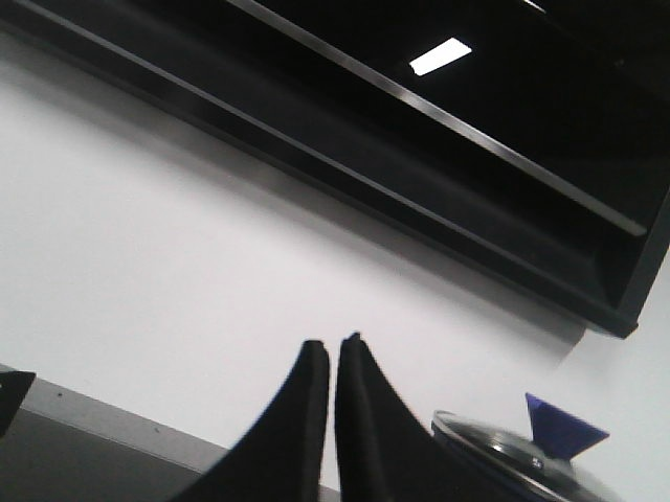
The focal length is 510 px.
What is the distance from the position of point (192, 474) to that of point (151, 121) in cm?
35.5

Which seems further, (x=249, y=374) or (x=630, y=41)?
(x=630, y=41)

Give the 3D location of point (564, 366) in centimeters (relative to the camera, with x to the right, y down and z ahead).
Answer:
(30.8, 18.3, 69.9)

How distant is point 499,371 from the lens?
0.674m

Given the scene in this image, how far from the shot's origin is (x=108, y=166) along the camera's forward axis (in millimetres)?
542

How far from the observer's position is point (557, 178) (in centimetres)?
62.1

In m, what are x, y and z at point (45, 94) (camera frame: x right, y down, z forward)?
(-0.293, -0.137, 0.526)

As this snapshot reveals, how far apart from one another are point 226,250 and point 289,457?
20.40 inches

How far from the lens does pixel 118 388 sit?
0.546 m

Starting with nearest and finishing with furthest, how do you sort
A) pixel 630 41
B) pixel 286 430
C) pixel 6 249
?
pixel 286 430
pixel 6 249
pixel 630 41

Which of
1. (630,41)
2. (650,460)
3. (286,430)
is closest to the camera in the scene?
(286,430)

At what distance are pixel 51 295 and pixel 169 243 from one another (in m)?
0.124

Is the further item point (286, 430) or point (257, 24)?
point (257, 24)

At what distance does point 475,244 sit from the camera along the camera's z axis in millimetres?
591

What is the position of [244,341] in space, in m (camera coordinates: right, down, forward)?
(-0.102, 0.125, 0.580)

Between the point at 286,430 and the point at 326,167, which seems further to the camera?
the point at 326,167

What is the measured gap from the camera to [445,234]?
58.0 centimetres

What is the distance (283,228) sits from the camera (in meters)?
0.589

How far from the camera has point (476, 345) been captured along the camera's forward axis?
66.5 centimetres

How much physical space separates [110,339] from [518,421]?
1.681ft

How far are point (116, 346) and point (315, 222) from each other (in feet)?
0.822

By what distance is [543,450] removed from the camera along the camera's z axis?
0.389 metres

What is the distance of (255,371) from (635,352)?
530 mm
